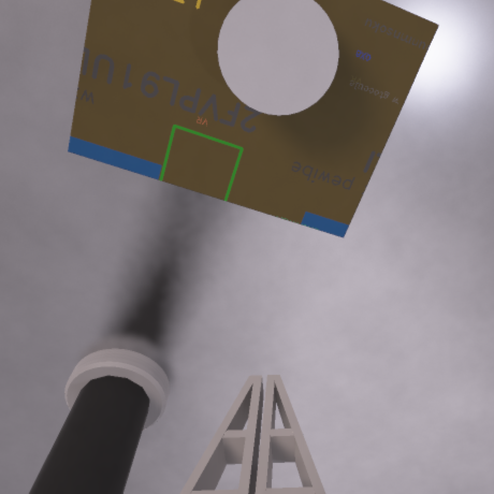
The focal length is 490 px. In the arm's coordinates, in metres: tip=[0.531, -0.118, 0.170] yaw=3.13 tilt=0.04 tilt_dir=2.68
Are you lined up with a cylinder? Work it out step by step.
Cylinder: at (278, 51)
Going straight down, the gripper lands at: (277, 129)
Gap right in the image ≈ 0.004 m
Gap up in the image ≈ 0.048 m
Image right, in the arm's axes = (cos(yaw), sin(yaw)) = (cos(3.13), sin(3.13)) = (-1.000, 0.012)
Image up, in the arm's axes = (-sin(yaw), cos(yaw)) = (-0.012, -1.000)
Move = gap right * image right + gap up * image up = 0.004 * (-1.000, 0.012) + 0.048 * (-0.012, -1.000) = (-0.005, -0.048) m
New position = tip + move = (0.531, -0.118) + (-0.005, -0.048) = (0.526, -0.166) m
Length of the move = sqrt((-0.005)^2 + (-0.048)^2) = 0.048 m
Lined up (within 0.02 m)? 0.048 >= 0.02, so no
